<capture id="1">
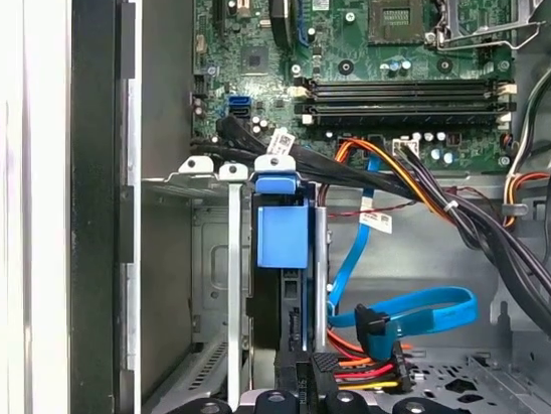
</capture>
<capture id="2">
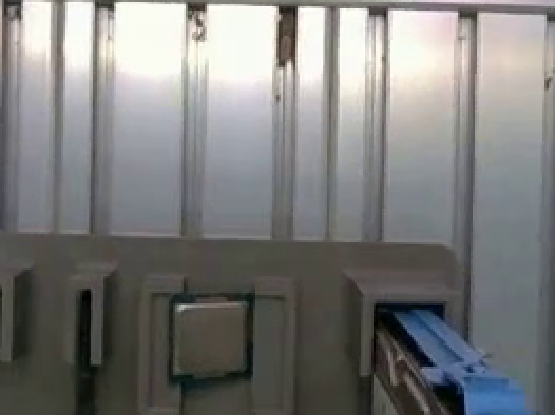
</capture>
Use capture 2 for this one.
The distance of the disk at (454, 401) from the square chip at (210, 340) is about 14.7 centimetres.
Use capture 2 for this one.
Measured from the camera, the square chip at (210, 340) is 35.6 centimetres away.
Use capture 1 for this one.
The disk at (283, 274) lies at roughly 17.4 centimetres from the camera.
